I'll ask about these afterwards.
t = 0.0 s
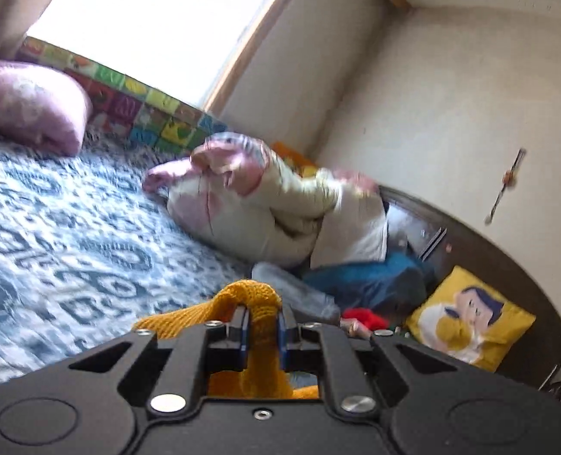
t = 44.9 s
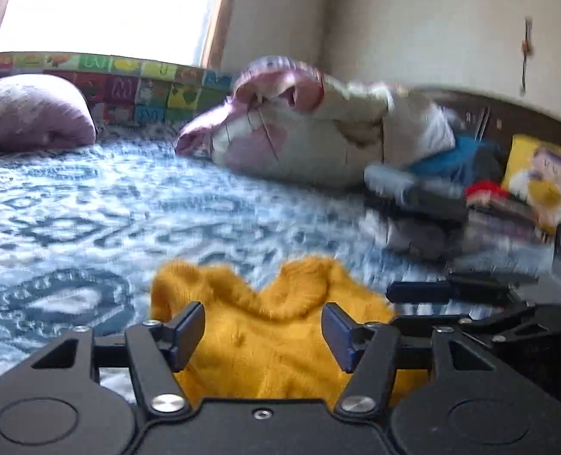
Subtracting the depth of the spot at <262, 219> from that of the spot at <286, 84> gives 201 mm.
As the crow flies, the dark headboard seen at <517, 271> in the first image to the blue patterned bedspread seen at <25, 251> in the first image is 1519 mm.
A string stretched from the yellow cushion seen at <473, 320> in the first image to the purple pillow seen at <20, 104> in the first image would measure 1817 mm.
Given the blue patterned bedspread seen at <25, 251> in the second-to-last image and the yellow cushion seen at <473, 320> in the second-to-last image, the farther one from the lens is the yellow cushion.
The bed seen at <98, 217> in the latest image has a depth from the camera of 490 mm.
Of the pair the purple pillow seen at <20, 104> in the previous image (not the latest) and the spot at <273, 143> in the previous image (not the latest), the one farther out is the spot at <273, 143> in the previous image (not the latest).
